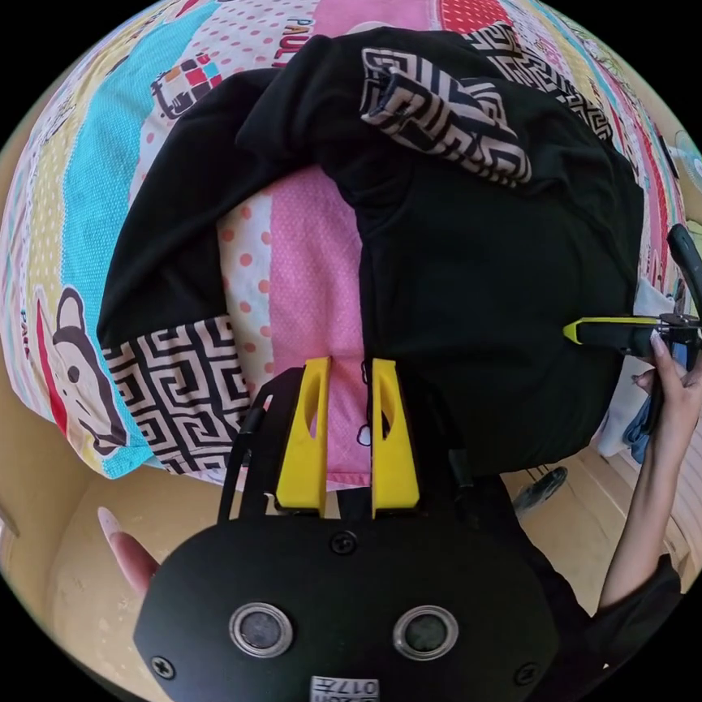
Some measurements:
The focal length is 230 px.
The camera is separated from the surface at (523, 226) by 109 mm.
The surface at (530, 355) has a depth from the camera of 145 mm.
From the surface at (373, 288) to the surface at (530, 355) it is 134 mm.
The real-world distance between the surface at (523, 226) and the surface at (441, 221) is approximately 62 mm.
